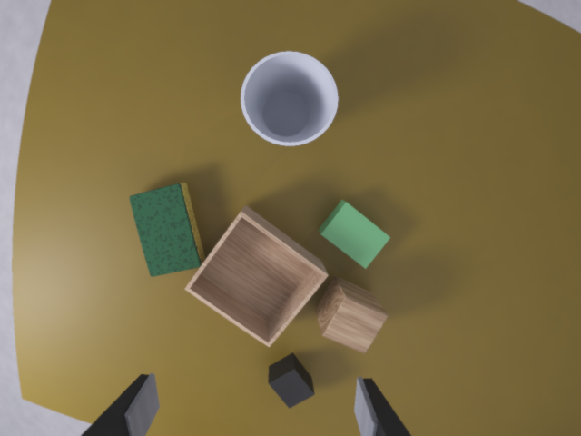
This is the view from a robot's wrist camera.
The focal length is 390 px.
Considering the block at column 290, row 381 and the block at column 349, row 315, the one nearest the gripper tips turns out to be the block at column 349, row 315.
In gripper coordinates, the offset from the fingertips to the cup is 1.7 centimeters right, 15.8 centimeters up and 32.1 centimeters forward.
In this image, the block at column 353, row 233 sits on the gripper's right.
